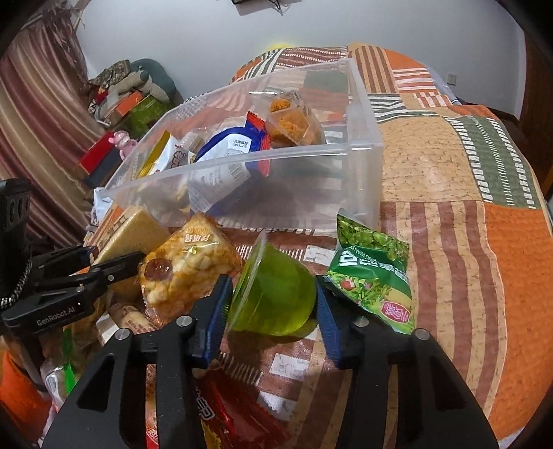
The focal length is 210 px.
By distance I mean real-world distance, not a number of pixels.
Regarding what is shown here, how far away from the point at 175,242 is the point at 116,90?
1.868 meters

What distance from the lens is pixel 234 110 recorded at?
9.14 inches

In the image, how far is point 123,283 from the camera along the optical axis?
5.78 inches

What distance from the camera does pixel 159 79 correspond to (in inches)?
46.60

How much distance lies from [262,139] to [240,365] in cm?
14.5

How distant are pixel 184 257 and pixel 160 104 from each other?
172.2 centimetres

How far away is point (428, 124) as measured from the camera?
155 mm

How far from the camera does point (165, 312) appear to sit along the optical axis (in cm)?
12.6

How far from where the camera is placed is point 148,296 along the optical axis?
12.2 centimetres

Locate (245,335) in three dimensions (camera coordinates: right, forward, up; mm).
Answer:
(-14, 114, -62)

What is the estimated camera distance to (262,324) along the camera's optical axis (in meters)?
0.098

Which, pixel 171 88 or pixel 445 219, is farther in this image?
pixel 171 88

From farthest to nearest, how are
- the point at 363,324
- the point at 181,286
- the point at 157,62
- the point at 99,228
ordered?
the point at 157,62 > the point at 99,228 > the point at 181,286 > the point at 363,324

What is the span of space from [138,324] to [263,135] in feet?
0.529

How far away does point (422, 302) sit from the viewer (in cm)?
9.2

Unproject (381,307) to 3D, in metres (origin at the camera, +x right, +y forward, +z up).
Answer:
(0.051, 0.085, -0.036)

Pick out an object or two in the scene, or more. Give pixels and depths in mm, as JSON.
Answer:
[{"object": "triangular puffed-snack pack", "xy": [187, 269], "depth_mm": 127}, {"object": "bar", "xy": [131, 231], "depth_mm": 142}, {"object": "green jelly cup", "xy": [273, 290], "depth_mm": 96}, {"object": "patchwork cloth", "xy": [449, 242], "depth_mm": 108}, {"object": "green pea packet", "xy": [373, 276], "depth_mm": 93}]

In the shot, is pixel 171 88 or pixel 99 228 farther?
pixel 171 88
